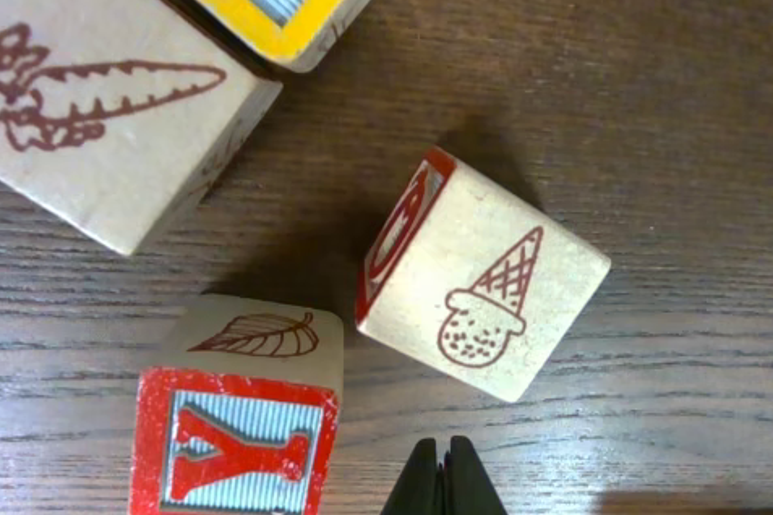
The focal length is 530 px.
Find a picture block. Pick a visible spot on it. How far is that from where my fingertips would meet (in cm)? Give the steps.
Where the fingertips would meet: at (444, 466), depth ≈ 9.5 cm
Picture block: at (482, 279), depth ≈ 8.1 cm
Ahead = object depth - fingertip depth = 8.1 - 9.5 = -1.4 cm
Right of the fingertips ≈ 0.6 cm
Down from the fingertips ≈ -3.4 cm
Straight-line distance = √(ahead² + right² + down²) = √((-1.4)² + 0.6² + (-3.4)²) = 3.7 cm
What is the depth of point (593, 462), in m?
0.135
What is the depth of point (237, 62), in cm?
6.6
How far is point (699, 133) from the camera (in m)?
0.111
